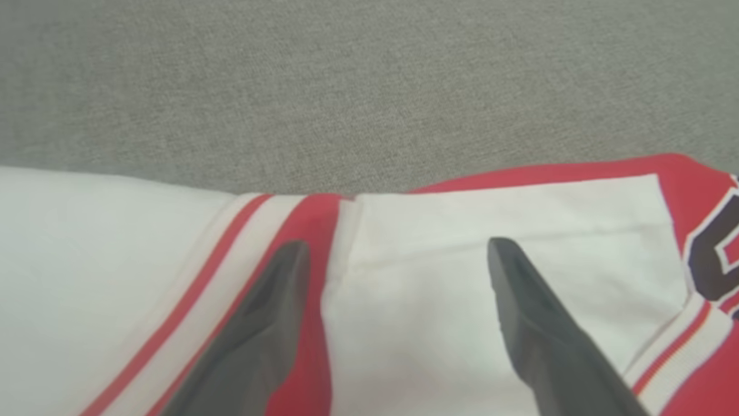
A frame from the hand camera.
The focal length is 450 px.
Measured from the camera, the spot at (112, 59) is 17.5 centimeters away.
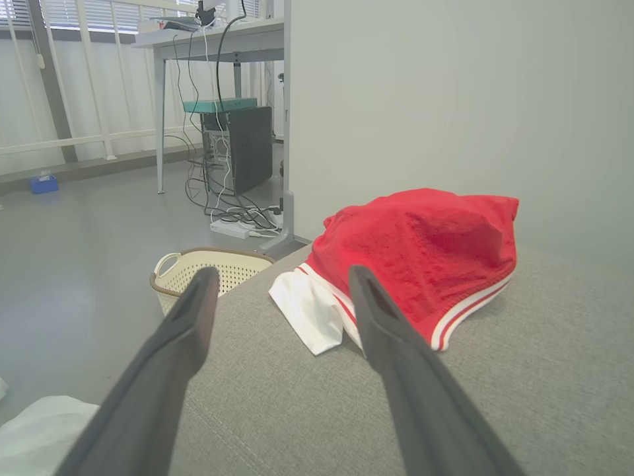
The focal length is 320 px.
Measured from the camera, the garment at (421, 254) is 30.2 centimeters away.
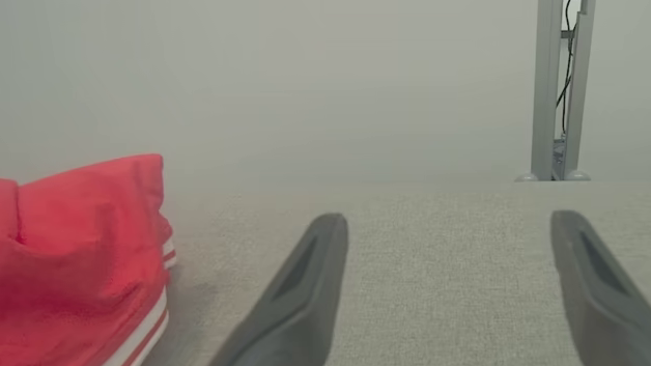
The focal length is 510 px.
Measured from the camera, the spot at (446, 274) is 30.8 centimeters away.
